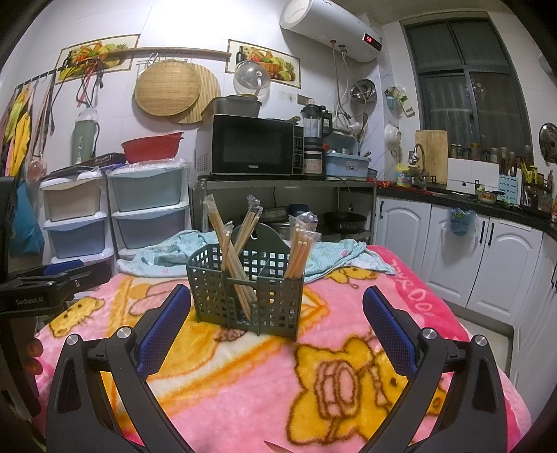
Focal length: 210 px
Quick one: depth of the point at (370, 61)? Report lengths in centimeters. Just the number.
137
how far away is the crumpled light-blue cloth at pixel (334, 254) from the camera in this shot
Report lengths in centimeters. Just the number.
57
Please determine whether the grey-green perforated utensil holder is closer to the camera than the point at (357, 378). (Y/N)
N.
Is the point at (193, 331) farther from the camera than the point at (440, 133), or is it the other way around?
point at (440, 133)
